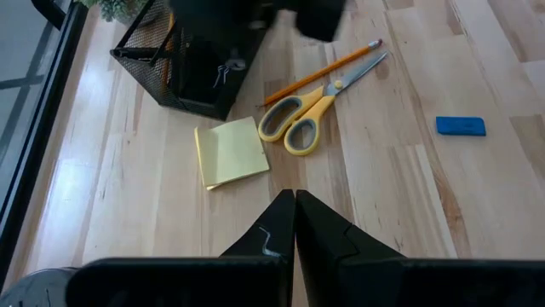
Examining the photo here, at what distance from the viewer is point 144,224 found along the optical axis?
0.319 meters

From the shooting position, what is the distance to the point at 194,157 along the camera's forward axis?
0.343 m

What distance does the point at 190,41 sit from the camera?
338 mm

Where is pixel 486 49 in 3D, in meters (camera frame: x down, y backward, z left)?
(-0.131, -0.337, -0.262)

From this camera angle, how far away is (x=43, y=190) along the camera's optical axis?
0.359 metres

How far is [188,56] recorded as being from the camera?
0.340 metres

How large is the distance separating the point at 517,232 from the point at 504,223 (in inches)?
0.47

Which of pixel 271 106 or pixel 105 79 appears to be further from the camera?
pixel 105 79

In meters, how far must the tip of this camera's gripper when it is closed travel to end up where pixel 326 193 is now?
0.197

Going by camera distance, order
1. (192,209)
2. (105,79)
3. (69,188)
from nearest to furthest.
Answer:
(192,209) → (69,188) → (105,79)

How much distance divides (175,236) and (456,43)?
41.7cm

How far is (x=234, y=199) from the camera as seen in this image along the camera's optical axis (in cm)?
31.4

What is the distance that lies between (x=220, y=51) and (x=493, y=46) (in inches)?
13.60

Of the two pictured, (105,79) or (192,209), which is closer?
(192,209)

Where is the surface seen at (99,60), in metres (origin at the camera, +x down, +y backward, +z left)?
(-0.154, -0.442, 0.284)

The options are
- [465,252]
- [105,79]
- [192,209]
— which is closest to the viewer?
[465,252]

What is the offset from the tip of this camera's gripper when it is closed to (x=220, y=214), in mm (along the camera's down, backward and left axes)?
(46, -200, 71)

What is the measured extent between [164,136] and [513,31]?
1.519 feet

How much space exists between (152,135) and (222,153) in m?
0.109

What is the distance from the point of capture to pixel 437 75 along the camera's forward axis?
1.099ft

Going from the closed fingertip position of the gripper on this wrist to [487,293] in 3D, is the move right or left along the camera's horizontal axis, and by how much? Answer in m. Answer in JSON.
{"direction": "right", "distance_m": 0.018}

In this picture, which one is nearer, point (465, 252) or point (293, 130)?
point (465, 252)

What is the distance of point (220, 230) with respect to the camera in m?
0.302

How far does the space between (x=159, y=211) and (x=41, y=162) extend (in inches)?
7.98

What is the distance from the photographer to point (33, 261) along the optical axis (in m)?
0.321

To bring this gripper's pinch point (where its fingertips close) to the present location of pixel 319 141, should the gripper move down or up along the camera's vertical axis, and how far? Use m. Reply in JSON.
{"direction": "up", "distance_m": 0.036}

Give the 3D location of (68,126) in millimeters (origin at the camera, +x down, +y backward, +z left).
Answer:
(-43, -397, 300)
